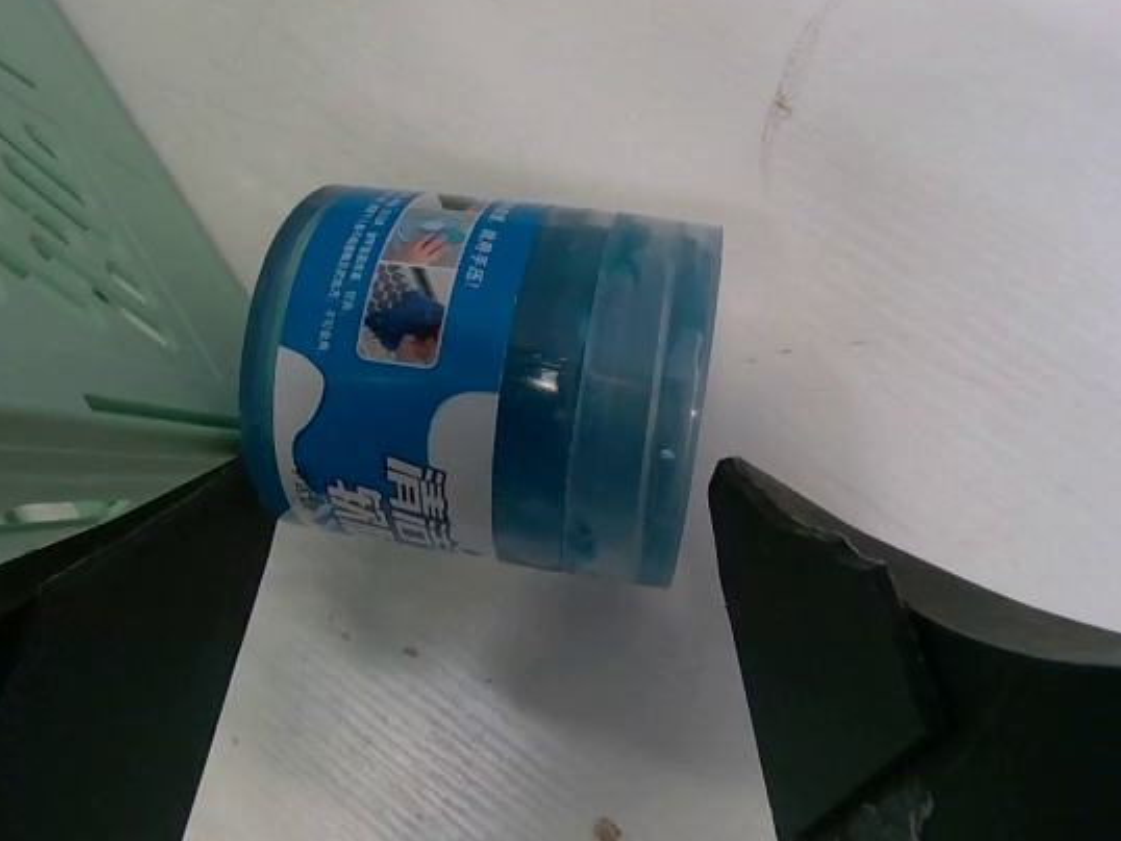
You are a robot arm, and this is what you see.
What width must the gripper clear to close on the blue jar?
Approximately 0.068 metres.
